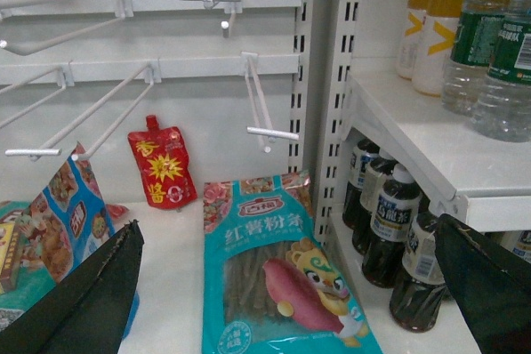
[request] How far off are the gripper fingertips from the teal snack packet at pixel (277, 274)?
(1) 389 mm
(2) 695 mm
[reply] 1
